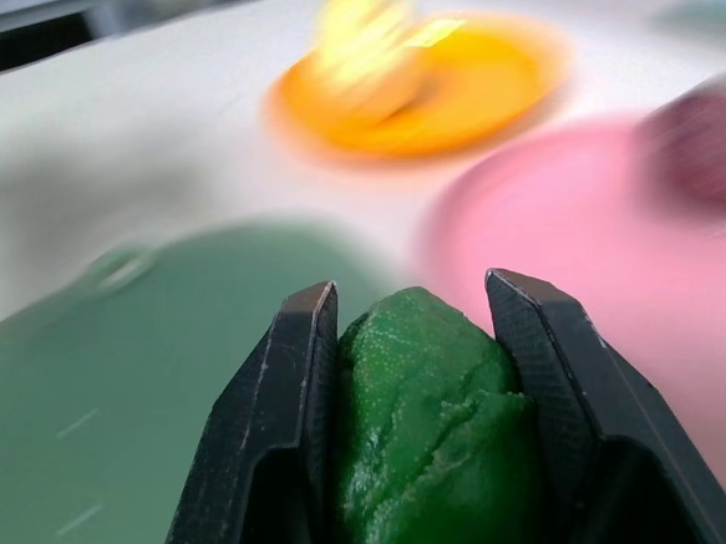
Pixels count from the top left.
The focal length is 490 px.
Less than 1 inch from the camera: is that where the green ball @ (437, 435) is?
No
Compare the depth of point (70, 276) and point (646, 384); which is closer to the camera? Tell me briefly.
Should be point (646, 384).
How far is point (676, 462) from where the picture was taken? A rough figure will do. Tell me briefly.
Its depth is about 2 inches.
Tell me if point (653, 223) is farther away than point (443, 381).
Yes
